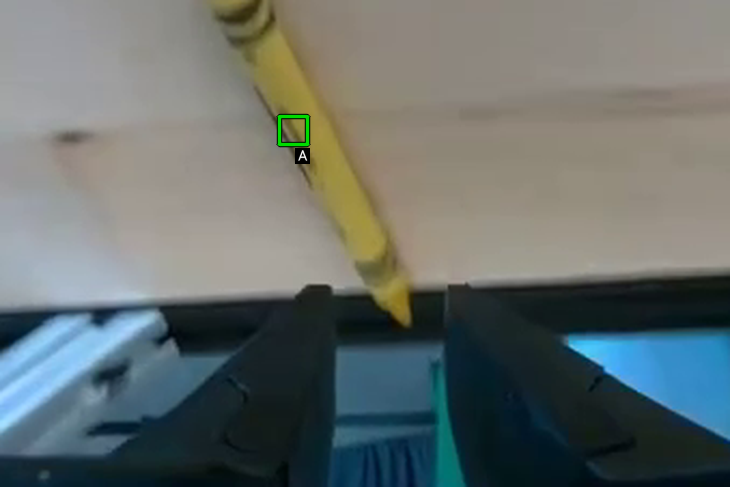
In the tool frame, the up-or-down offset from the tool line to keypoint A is 25 mm up.
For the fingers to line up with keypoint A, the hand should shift 17 mm left.
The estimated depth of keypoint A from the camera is 122 mm.
